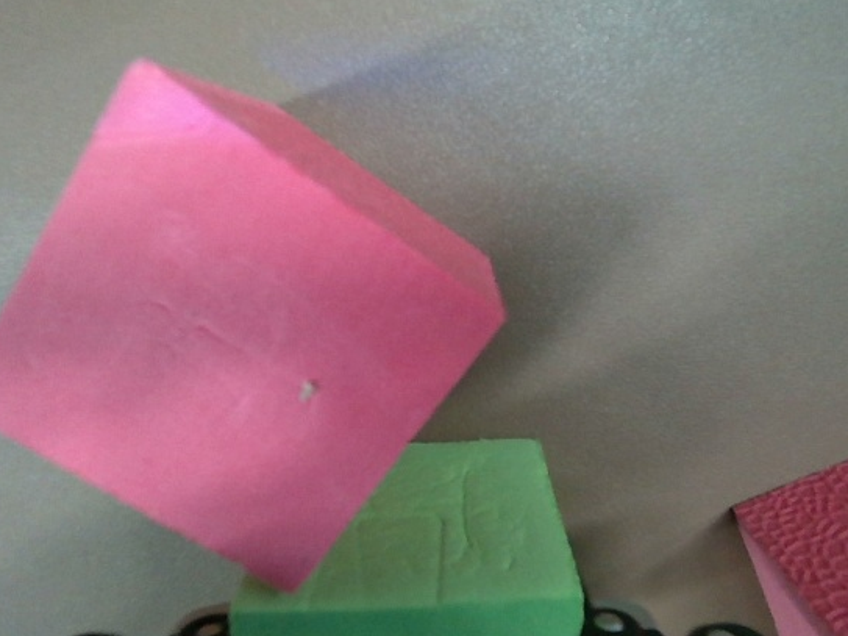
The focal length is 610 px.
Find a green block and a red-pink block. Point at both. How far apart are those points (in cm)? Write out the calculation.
Green block: pixel (441, 603), depth: about 10.2 cm
Red-pink block: pixel (236, 322), depth: about 8.4 cm
Difference across the image: about 5.5 cm
Depth difference = 10.2 - 8.4 = 1.8 cm
Distance = sqrt(difference across the image^2 + depth difference^2) = sqrt(5.5^2 + 1.8^2) = 5.8 cm
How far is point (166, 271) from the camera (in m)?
0.08
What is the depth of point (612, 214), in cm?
13.9
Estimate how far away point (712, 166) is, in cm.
13.6
